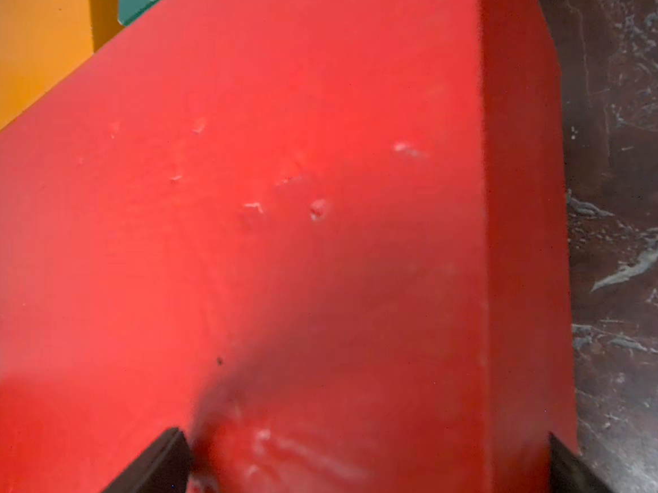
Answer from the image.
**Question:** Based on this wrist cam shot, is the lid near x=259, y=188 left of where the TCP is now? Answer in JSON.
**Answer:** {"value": true}

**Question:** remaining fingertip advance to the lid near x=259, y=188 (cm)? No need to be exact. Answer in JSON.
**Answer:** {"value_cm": 2}

